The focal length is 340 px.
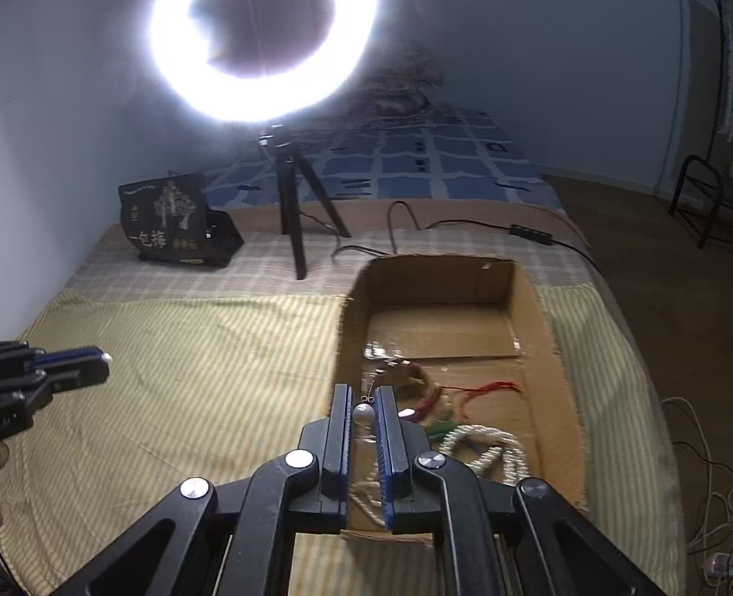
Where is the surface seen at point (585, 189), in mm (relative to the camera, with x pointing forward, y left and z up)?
(1422, -1146, 570)

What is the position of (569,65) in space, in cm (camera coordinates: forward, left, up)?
(112.2, -99.8, 113.4)

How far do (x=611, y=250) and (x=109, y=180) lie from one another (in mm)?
1622

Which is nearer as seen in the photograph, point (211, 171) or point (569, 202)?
point (211, 171)

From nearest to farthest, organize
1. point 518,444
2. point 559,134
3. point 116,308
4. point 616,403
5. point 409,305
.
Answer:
1. point 518,444
2. point 616,403
3. point 409,305
4. point 116,308
5. point 559,134

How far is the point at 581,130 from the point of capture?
133.4 cm

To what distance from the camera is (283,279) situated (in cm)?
44.4

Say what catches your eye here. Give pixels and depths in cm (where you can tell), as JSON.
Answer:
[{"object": "pearl necklace", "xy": [492, 450]}, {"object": "floor", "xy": [637, 289], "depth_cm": 86.8}, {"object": "open cardboard box", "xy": [551, 363], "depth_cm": 24.5}, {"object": "red cord", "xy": [496, 386]}]

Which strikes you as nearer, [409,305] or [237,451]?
[237,451]

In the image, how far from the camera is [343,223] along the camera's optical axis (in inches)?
21.38

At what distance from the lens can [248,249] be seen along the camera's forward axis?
1.677ft

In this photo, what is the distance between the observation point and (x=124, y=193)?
1.528 feet

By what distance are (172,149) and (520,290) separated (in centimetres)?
99.7

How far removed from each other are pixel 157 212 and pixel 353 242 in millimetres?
325

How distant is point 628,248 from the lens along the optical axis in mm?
1034

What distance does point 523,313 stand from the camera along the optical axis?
30.9cm

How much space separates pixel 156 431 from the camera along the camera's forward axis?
0.275m

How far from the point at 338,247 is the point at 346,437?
41.9cm
